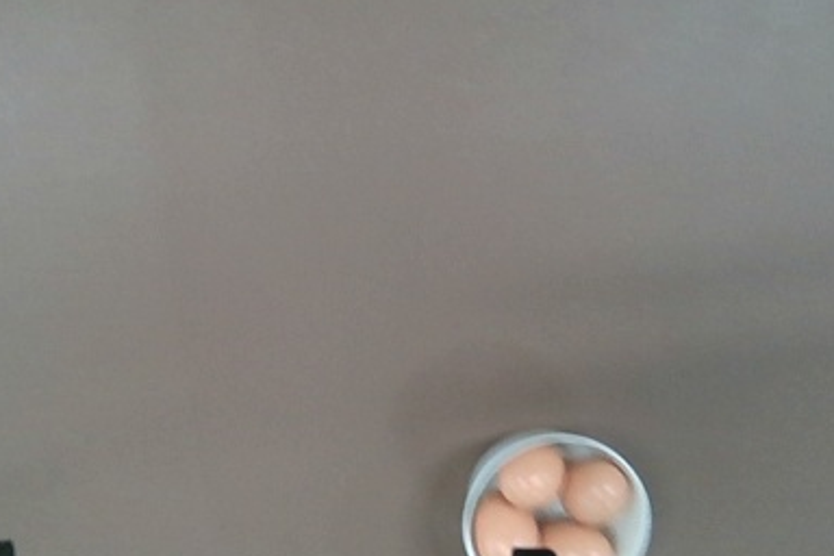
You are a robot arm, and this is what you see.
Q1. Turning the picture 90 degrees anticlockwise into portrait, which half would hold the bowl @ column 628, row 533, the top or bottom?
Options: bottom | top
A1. top

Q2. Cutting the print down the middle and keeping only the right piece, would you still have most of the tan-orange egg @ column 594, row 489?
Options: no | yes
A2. yes

